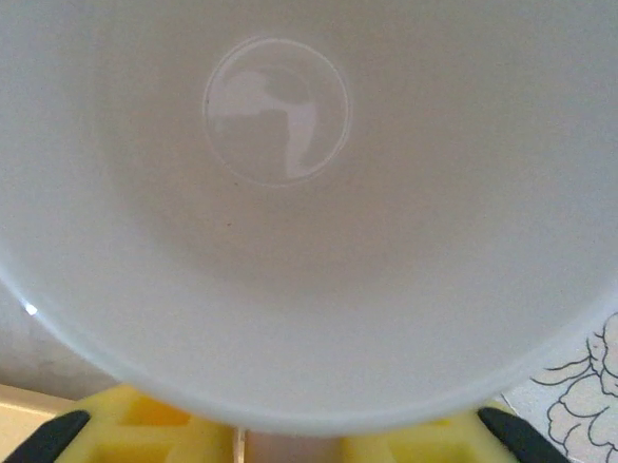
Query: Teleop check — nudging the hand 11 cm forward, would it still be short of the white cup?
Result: no
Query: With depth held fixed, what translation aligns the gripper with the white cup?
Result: To center the white cup on the tool axis, the gripper moves 0.8 cm right and 1.8 cm up.
